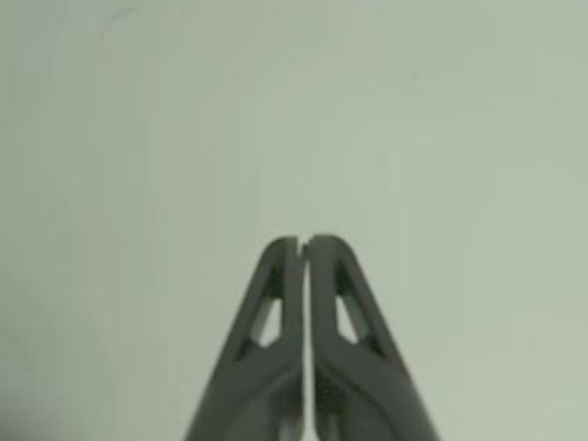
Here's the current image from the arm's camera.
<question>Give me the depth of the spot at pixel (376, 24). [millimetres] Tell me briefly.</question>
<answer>Approximately 532 millimeters.</answer>
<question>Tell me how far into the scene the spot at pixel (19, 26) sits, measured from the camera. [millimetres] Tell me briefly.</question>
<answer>Roughly 532 millimeters from the viewpoint.</answer>
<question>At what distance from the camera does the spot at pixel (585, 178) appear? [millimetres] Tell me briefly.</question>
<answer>Depth: 609 millimeters.</answer>
